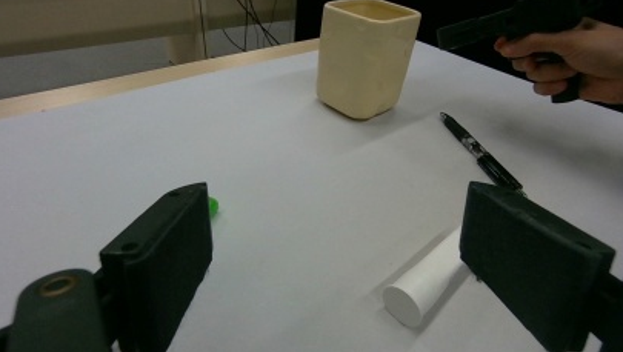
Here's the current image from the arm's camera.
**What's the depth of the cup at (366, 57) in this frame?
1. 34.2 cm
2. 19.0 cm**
1. 34.2 cm

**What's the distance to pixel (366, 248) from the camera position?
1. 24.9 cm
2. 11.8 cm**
1. 24.9 cm

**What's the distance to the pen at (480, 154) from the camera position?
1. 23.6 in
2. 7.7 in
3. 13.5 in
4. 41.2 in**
3. 13.5 in

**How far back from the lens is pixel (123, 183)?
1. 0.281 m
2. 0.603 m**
1. 0.281 m

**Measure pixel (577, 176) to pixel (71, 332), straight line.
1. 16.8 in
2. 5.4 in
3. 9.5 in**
1. 16.8 in

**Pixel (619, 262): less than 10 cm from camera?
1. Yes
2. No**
2. No

